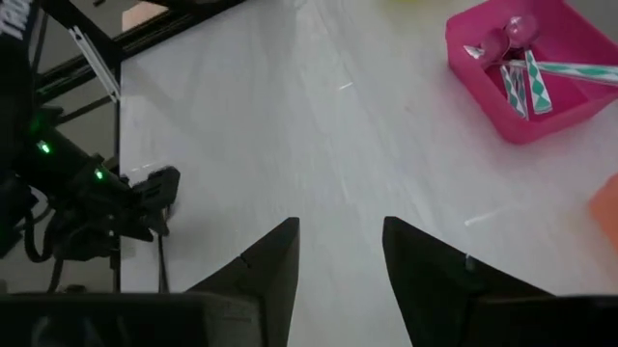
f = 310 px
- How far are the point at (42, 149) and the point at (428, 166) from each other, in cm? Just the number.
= 43.2
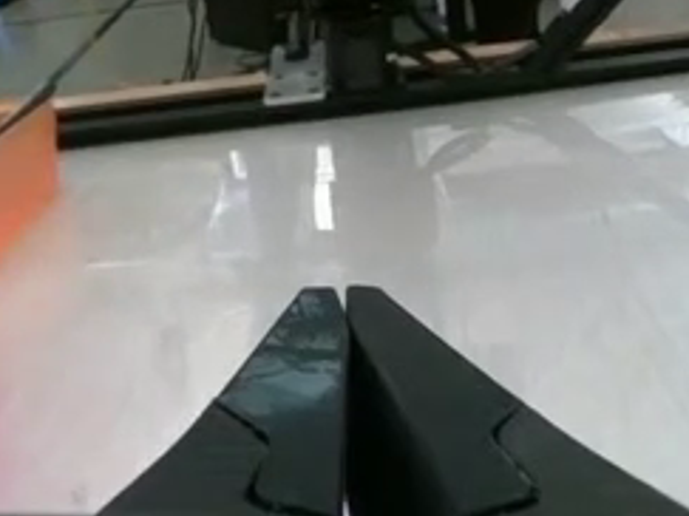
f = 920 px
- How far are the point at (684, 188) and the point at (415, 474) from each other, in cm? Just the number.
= 49.1
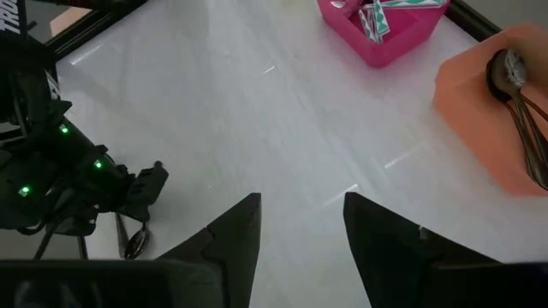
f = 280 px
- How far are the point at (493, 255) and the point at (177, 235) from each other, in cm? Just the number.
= 42.5
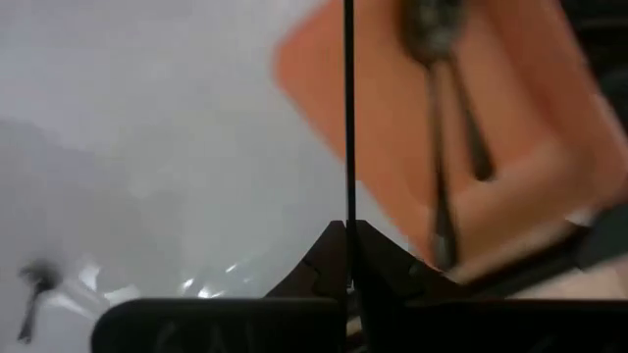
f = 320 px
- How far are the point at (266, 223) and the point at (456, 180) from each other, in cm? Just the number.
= 17.4
